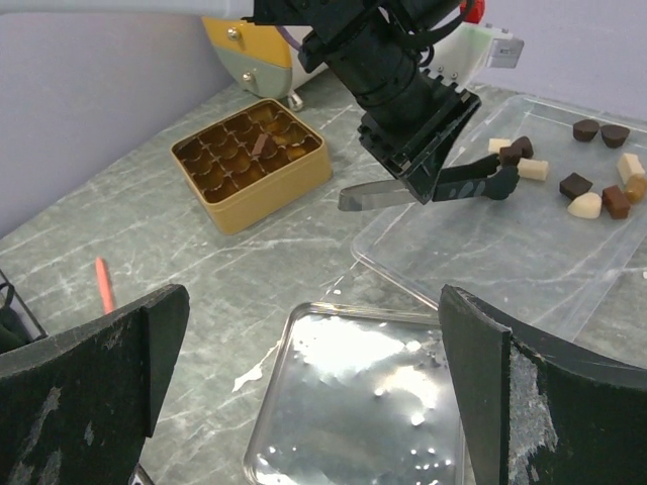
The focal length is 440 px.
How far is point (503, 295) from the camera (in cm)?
45.1
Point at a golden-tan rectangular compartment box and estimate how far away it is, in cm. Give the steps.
Location: (242, 184)
Opposite edges: (196, 193), (312, 129)
Size in the image = √((312 − 196)² + (193 − 129)²) = 132 px
Actual size ≈ 18.4 cm
Depth = focal length × actual size / size in the image = 440 × 18.4 / 132 = 61.3 cm
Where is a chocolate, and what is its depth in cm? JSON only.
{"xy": [575, 186], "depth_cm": 50.9}
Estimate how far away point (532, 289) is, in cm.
45.0
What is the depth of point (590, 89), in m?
0.610
